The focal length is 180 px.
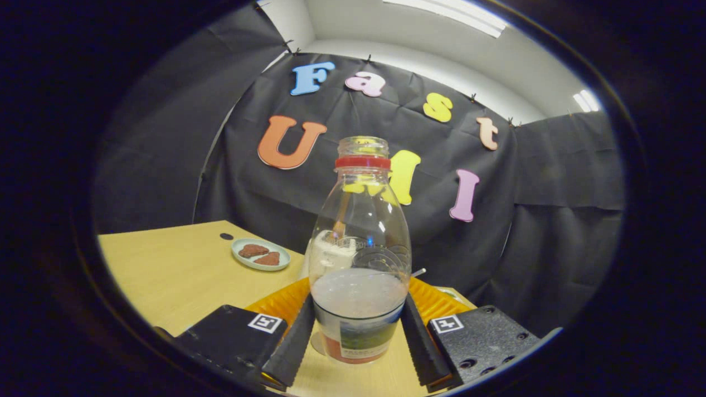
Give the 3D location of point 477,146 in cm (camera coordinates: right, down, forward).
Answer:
(74.2, -37.0, 86.9)

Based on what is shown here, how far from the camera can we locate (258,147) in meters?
0.802

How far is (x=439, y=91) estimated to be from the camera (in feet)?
3.017

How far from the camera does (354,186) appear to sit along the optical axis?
95 mm

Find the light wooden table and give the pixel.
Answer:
(175, 266)

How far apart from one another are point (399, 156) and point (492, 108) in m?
1.067

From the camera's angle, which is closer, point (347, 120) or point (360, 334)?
point (360, 334)

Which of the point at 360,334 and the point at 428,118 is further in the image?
the point at 428,118

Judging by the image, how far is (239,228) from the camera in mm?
702

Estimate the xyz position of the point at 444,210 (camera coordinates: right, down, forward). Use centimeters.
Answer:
(43.9, 6.3, 80.1)

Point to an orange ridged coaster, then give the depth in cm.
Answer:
(437, 302), 8.3 cm

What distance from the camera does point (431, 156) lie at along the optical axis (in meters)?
0.851

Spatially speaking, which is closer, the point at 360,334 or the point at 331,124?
the point at 360,334

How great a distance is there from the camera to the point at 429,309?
7.9 centimetres

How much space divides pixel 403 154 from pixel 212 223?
966mm

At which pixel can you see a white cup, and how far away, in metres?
(330,256), 0.088 metres

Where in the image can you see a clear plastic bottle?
(359, 260)

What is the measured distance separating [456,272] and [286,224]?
2.950 ft

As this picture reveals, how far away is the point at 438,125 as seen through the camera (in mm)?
881

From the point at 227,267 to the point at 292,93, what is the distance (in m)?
1.032

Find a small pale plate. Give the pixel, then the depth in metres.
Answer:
[261, 255], 0.515 metres

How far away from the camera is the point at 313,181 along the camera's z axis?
0.796 meters
